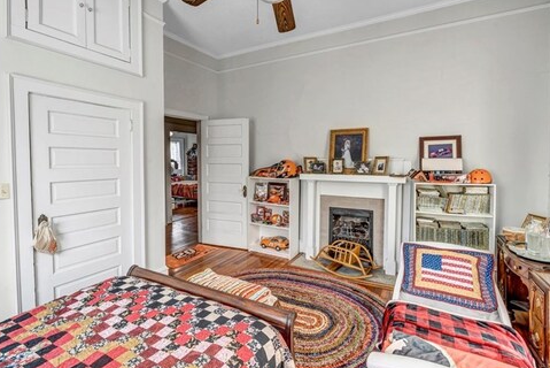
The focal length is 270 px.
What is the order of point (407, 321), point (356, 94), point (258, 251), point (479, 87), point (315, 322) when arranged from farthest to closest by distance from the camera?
point (258, 251) → point (356, 94) → point (479, 87) → point (315, 322) → point (407, 321)

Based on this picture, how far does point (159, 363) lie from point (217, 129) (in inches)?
137

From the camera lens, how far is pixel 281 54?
384 cm

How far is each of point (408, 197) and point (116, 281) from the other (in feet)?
9.55

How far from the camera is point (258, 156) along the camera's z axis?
13.9 ft

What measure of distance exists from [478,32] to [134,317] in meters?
3.84

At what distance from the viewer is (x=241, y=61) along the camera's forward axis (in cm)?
419

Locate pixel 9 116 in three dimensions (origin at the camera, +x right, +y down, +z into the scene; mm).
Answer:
(-1796, -472, 1947)

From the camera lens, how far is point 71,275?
7.83ft

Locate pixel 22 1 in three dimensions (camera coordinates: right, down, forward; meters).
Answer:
(-1.76, -1.29, 1.94)

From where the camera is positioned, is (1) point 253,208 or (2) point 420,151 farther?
(1) point 253,208

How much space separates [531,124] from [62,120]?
425 cm

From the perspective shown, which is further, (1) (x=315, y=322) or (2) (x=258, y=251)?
(2) (x=258, y=251)

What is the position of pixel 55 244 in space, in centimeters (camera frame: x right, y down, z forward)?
(-163, 44, 217)

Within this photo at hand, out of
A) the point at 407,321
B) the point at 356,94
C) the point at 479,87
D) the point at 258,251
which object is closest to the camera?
the point at 407,321

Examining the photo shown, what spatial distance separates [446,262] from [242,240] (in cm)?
282

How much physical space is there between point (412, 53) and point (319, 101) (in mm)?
1273

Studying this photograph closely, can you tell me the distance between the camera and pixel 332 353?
189 cm

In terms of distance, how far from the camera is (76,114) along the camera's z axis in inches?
90.5

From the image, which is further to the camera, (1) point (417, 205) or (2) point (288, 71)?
(2) point (288, 71)

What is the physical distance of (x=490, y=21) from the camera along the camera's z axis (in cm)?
252

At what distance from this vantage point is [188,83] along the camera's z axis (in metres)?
3.99

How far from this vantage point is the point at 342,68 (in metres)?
3.41
